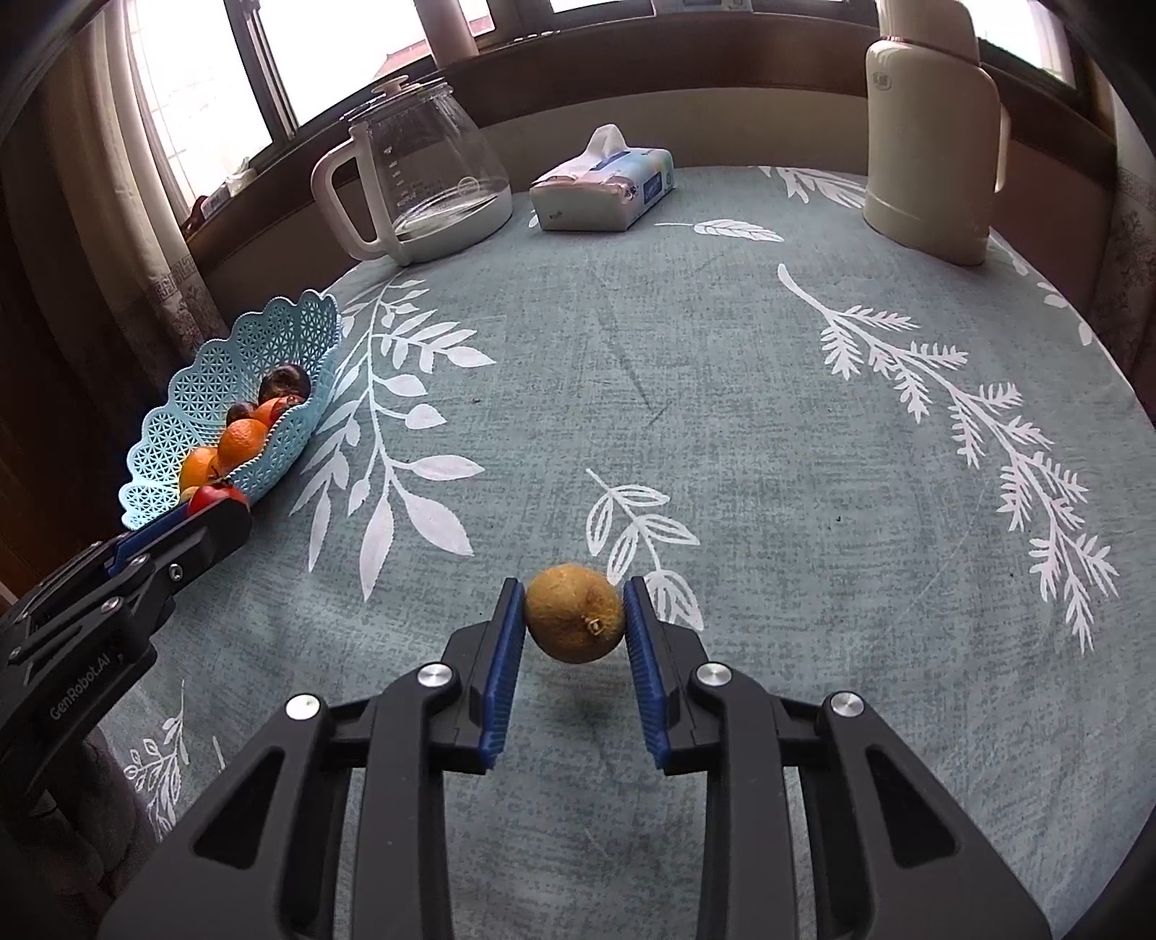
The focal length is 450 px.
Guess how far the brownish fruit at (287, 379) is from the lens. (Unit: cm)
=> 25.6 cm
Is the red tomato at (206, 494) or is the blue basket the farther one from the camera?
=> the blue basket
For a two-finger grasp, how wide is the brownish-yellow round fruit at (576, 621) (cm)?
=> 2.5 cm
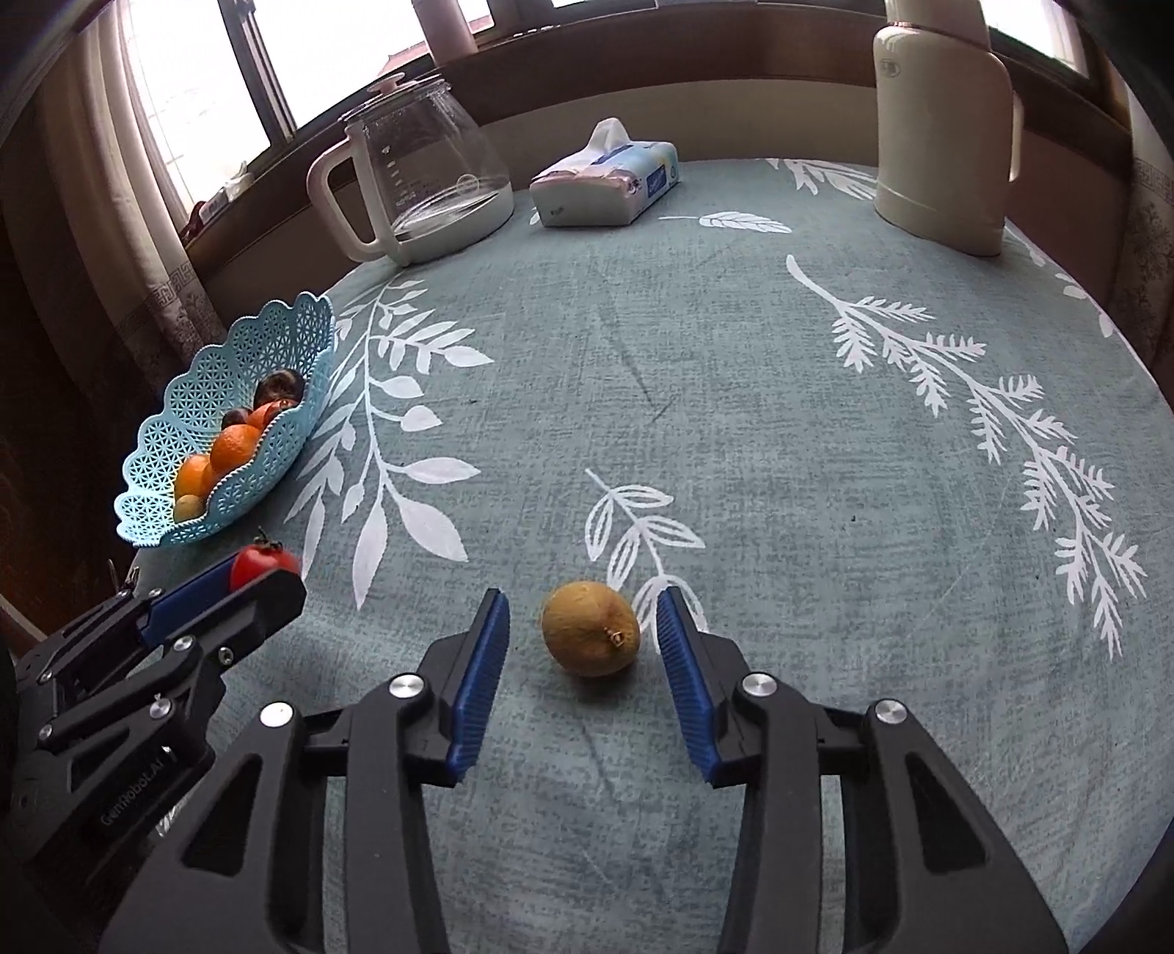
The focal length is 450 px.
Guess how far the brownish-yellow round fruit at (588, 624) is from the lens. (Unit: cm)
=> 11.5 cm
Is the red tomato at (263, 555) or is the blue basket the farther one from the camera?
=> the blue basket
